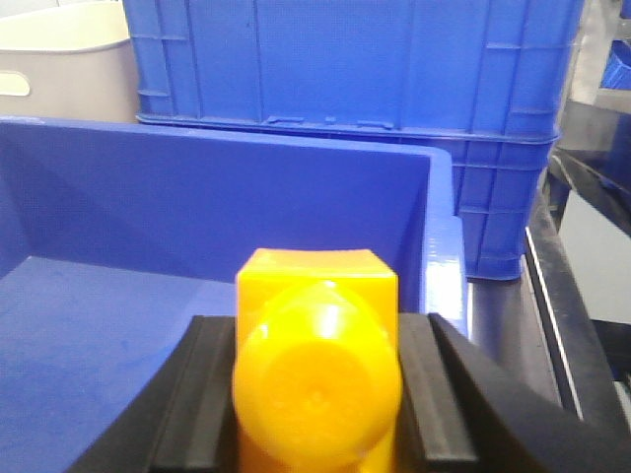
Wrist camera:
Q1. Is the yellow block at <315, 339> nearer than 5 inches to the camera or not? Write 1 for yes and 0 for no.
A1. 1

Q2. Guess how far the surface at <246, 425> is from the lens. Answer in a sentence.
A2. Seen from the camera, the surface at <246, 425> lies at a depth of 3.2 inches.

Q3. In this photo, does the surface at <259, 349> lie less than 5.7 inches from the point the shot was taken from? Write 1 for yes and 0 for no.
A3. 1

